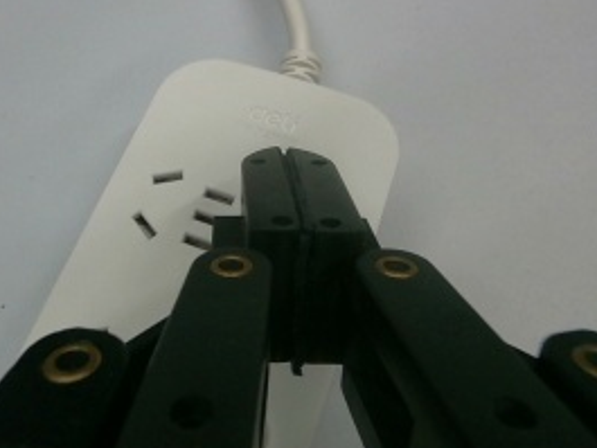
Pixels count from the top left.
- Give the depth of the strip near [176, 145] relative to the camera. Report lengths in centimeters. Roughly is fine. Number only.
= 13
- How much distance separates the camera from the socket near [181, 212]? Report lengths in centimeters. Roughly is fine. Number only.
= 12
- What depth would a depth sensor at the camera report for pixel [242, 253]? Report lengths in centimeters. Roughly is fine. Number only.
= 8
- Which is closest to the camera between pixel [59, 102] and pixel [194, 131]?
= pixel [194, 131]
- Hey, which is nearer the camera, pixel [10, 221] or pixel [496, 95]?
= pixel [10, 221]
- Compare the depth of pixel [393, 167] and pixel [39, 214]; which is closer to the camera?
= pixel [393, 167]
